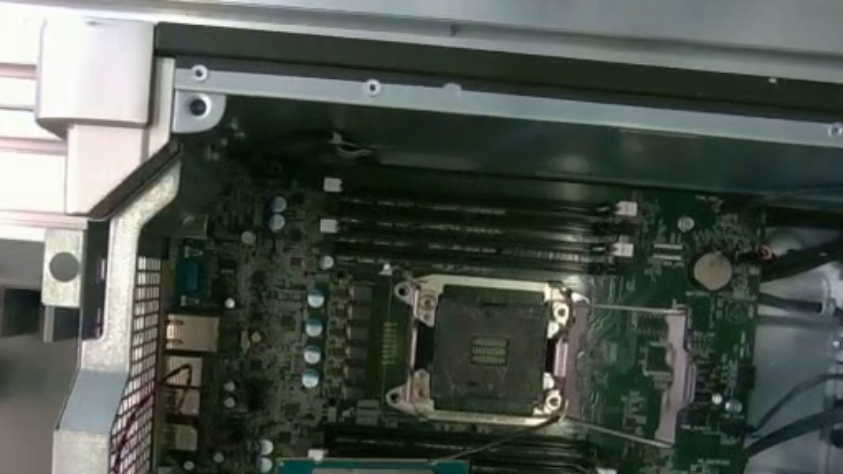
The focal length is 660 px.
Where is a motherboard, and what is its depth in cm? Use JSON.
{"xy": [549, 334], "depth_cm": 34.3}
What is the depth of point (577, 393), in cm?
34.0
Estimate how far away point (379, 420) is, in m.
0.345
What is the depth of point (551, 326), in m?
0.343
